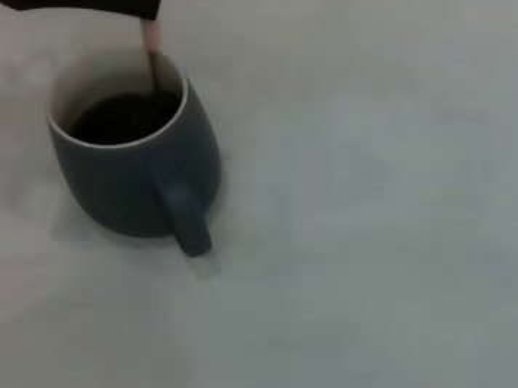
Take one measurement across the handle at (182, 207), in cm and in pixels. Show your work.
Real size ≈ 5.4 cm
Endpoints: (168, 173), (202, 255)
Apparent size = √((202 − 168)² + (255 − 173)²) = 89 px
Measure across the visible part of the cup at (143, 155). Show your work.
Real size ≈ 9.2 cm
Endpoints: (68, 184), (211, 130)
Apparent size = √((211 − 68)² + (184 − 130)²) = 153 px
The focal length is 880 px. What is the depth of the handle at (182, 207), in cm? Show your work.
Distance from the camera = focal length × real size ÷ apparent size = 880 × 5.4 ÷ 89 = 53.4 cm
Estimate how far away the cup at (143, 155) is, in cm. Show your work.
Distance from the camera = focal length × real size ÷ apparent size = 880 × 9.2 ÷ 153 = 52.9 cm
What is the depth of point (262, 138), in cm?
61.0
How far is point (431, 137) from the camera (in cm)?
61.1
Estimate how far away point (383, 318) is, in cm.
54.0
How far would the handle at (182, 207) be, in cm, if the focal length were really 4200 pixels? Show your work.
Distance from the camera = focal length × real size ÷ apparent size = 4200 × 5.4 ÷ 89 = 254.8 cm
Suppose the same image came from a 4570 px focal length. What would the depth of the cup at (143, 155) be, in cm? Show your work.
Distance from the camera = focal length × real size ÷ apparent size = 4570 × 9.2 ÷ 153 = 274.8 cm
